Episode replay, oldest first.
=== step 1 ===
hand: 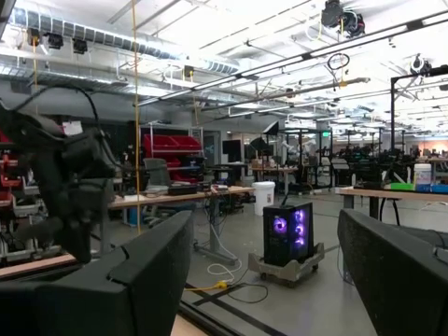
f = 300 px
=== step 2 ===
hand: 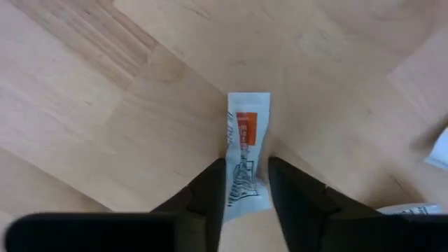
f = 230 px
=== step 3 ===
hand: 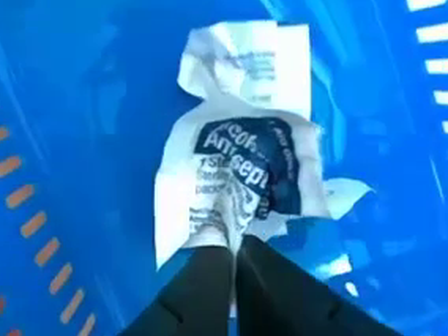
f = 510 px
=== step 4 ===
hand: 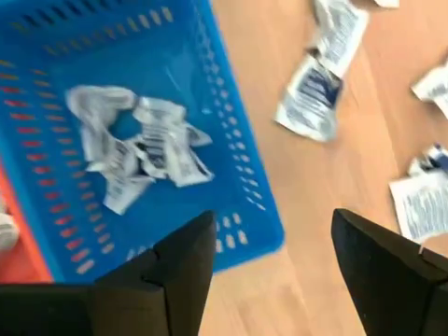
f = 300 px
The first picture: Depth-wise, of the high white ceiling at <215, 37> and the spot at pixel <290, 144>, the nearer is the high white ceiling at <215, 37>.
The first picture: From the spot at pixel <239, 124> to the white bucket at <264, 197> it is 5.0 feet.
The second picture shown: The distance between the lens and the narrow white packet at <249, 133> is 0.3 feet.
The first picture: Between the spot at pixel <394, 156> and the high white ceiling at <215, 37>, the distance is 9.3 feet.
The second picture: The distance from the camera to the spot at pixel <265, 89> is 0.3 feet.
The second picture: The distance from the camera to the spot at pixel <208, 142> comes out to 0.3 feet.
